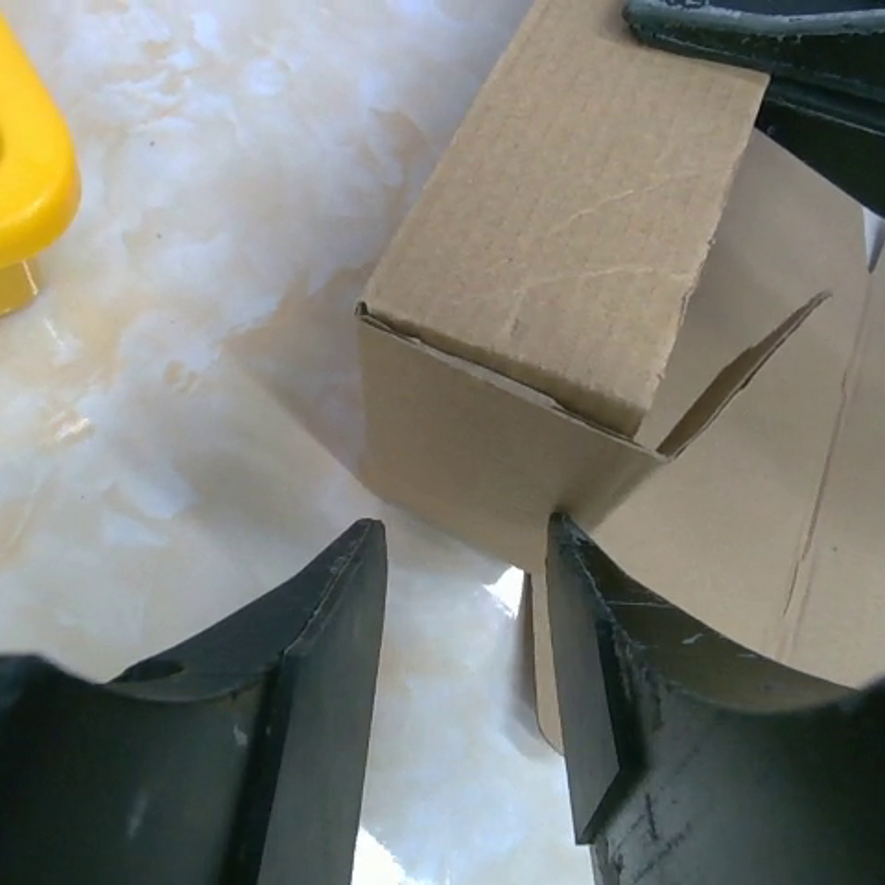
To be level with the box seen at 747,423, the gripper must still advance 0.086 meters.
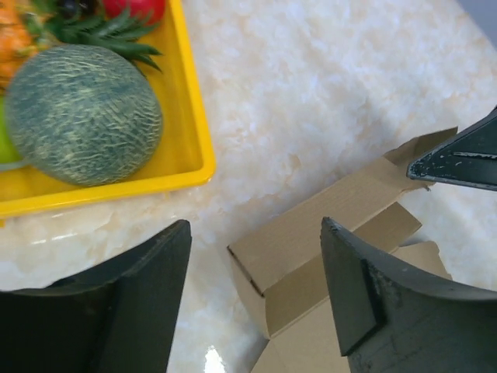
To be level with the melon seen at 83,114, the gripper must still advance 0.093 meters.
